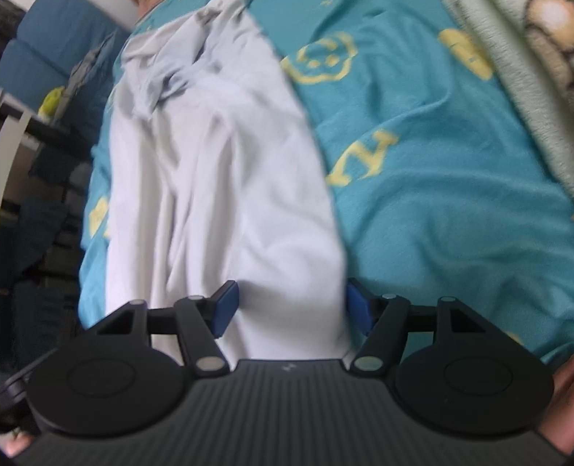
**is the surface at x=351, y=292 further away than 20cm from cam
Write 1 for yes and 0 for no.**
0

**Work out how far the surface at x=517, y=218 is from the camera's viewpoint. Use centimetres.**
13.3cm

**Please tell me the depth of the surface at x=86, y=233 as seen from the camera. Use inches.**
14.5in

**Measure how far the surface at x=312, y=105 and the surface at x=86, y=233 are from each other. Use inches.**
16.3in

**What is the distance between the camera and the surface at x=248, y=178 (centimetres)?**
17.8cm

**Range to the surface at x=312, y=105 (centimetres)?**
21.1cm

